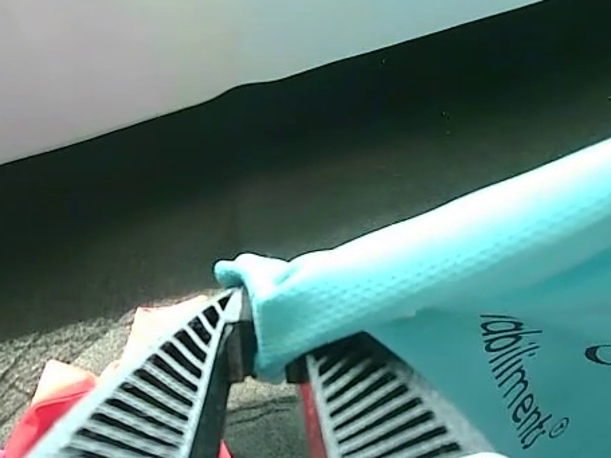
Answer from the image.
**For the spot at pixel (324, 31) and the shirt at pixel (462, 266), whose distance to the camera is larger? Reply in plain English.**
My answer is the spot at pixel (324, 31).

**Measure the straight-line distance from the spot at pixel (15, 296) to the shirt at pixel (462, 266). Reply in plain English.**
Roughly 54.2 centimetres in a straight line.

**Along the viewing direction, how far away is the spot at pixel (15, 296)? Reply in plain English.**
Roughly 56.8 centimetres.

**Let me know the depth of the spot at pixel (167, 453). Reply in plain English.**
It's 8.6 centimetres away.

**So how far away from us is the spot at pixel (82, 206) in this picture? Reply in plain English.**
Estimated at 61.7 centimetres.

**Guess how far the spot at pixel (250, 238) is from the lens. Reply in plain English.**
About 53.6 centimetres.

